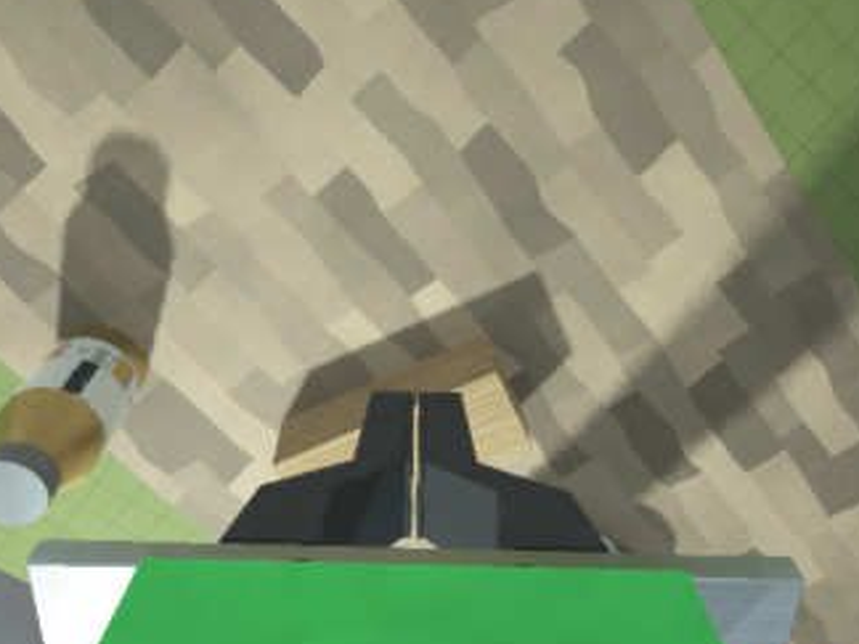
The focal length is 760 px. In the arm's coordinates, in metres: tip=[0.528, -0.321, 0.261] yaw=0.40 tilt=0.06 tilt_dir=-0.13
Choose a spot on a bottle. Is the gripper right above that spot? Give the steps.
Bottle: pixel (57, 425)
Spot straight below the gripper: (400, 199)
Error right in the picture: about -0.139 m
Error up in the picture: about -0.073 m
Picture right, in the arm's axes = (cos(yaw), sin(yaw)) = (cos(0.40), sin(0.40)) = (0.921, 0.389)
Picture up, in the arm's axes = (-sin(yaw), cos(yaw)) = (-0.389, 0.921)
Move = error right * picture right + error up * picture up = -0.139 * (0.921, 0.389) + (-0.073) * (-0.389, 0.921) = (-0.100, -0.121) m
Goal = tip + move = (0.528, -0.321) + (-0.100, -0.121) = (0.428, -0.442) m
Distance to move = sqrt((-0.100)^2 + (-0.121)^2) = 0.157 m
Lined up (within 0.02 m)? 0.157 >= 0.02, so no
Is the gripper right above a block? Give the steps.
Block: pixel (438, 372)
Spot straight below the gripper: (400, 199)
Error right in the picture: about 0.020 m
Error up in the picture: about -0.082 m
Picture right, in the arm's axes = (cos(yaw), sin(yaw)) = (cos(0.40), sin(0.40)) = (0.921, 0.389)
Picture up, in the arm's axes = (-sin(yaw), cos(yaw)) = (-0.389, 0.921)
Move = error right * picture right + error up * picture up = 0.020 * (0.921, 0.389) + (-0.082) * (-0.389, 0.921) = (0.050, -0.068) m
Goal = tip + move = (0.528, -0.321) + (0.050, -0.068) = (0.578, -0.389) m
Distance to move = sqrt(0.050^2 + (-0.068)^2) = 0.084 m
Lined up (within 0.02 m)? 0.084 >= 0.02, so no
